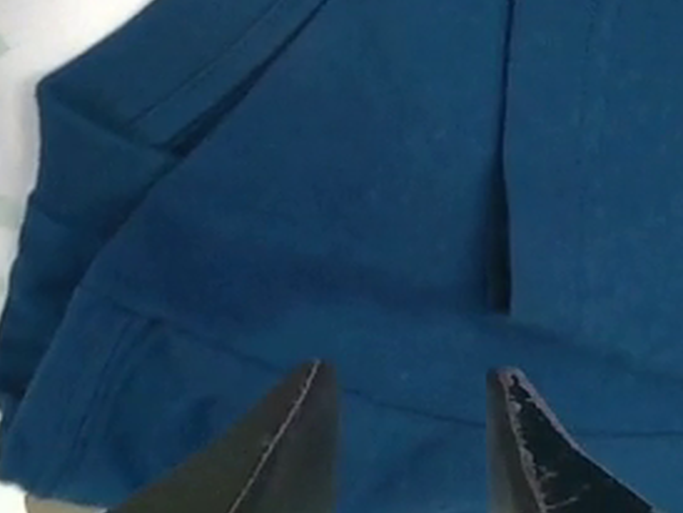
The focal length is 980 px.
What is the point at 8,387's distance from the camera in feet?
0.735

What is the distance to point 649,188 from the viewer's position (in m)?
0.234

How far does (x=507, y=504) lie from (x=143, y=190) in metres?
0.136

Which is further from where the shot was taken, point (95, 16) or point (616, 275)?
point (616, 275)

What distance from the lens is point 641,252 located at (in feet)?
0.780

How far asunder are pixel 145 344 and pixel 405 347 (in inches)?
2.33

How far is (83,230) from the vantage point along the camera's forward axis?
21.6 centimetres

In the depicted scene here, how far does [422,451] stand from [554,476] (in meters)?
0.146

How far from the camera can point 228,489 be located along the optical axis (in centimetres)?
9.6

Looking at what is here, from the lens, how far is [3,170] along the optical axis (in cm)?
21.1

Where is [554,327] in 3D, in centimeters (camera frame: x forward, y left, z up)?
(23.8, -5.3, -1.8)

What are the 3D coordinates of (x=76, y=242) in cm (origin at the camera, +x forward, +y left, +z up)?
(21.7, 5.6, 0.3)

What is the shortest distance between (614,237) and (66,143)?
12.9 centimetres

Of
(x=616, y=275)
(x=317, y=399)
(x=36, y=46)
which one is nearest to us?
(x=317, y=399)

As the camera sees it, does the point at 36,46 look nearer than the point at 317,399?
No

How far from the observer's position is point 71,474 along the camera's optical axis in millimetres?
227

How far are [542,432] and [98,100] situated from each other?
0.134 m

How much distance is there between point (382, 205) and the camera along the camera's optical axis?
225 millimetres

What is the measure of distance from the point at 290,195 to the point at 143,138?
34mm

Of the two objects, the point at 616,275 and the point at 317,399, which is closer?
the point at 317,399

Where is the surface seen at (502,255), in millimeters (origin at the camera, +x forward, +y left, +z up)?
(234, -39, 0)

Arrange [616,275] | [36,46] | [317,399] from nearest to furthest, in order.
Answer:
[317,399] → [36,46] → [616,275]

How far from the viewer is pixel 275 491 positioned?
0.322 feet
